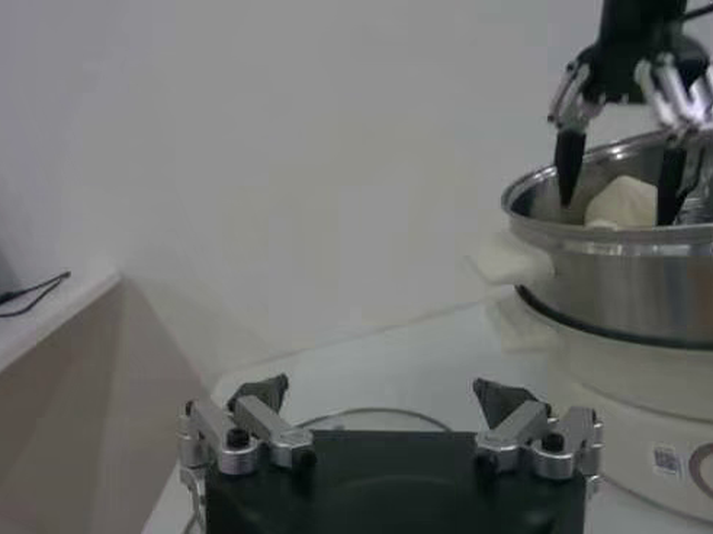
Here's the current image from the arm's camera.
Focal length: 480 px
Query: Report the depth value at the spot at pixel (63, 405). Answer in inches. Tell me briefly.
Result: Depth: 30.8 inches.
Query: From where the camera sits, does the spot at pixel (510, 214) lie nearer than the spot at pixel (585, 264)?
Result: no
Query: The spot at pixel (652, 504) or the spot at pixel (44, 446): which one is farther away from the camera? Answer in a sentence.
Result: The farther one is the spot at pixel (44, 446).
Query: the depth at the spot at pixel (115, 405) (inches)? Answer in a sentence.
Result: I'd estimate 30.8 inches.
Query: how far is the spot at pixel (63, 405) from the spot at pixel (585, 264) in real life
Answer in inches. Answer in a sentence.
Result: It comes to 32.5 inches.
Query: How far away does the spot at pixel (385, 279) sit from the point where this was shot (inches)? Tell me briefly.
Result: About 27.7 inches from the camera.
